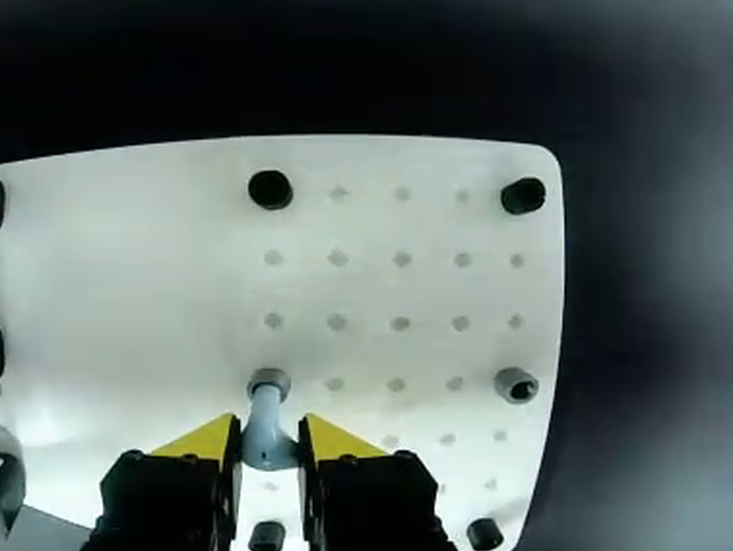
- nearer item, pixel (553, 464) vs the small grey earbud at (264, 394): The small grey earbud at (264, 394)
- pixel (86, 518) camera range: 12.2 centimetres
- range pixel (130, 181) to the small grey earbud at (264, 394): 8.5 centimetres
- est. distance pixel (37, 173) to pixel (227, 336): 10.1 centimetres
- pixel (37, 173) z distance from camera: 11.8 centimetres
